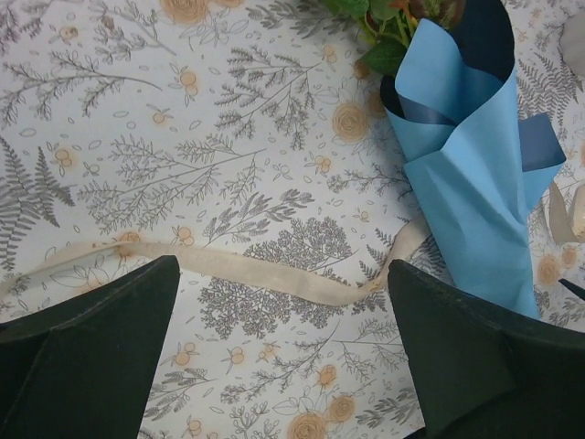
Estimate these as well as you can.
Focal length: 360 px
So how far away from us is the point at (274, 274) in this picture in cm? 32.7 cm
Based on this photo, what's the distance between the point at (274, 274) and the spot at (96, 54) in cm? 23.3 cm
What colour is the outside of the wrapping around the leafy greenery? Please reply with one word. Blue
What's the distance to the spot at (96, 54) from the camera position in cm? 28.0 cm
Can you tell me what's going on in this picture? A dark two-fingered gripper is over a surface with a botanical print, where a long pale ribbon lies near some greenery in a folded wrapping.
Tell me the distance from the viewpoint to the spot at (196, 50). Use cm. 30.5 cm
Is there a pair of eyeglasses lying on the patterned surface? No, there are no eyeglasses there.
